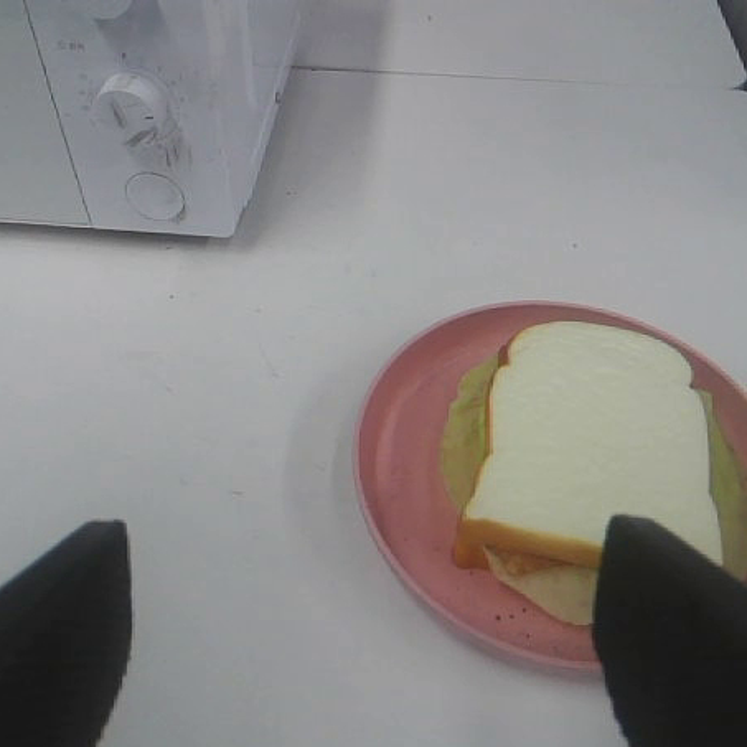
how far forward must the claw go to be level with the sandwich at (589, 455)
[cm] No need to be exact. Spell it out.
Twenty-three centimetres
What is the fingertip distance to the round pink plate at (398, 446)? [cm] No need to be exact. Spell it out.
Thirty-one centimetres
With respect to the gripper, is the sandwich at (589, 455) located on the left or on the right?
Right
